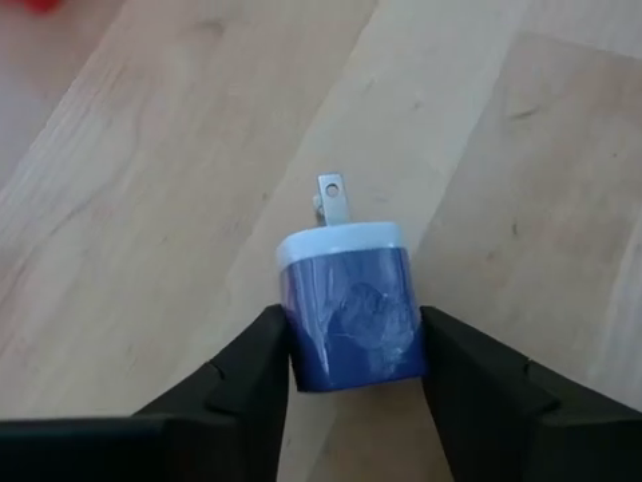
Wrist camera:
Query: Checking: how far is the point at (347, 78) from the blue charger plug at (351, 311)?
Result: 3.2 in
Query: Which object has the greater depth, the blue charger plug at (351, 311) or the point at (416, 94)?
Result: the point at (416, 94)
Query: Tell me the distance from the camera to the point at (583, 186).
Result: 4.6 in
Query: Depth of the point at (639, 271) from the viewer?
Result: 4.3 in
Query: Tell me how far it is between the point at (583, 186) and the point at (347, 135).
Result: 2.6 in
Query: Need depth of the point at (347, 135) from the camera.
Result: 5.2 in
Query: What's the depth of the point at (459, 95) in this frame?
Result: 5.1 in
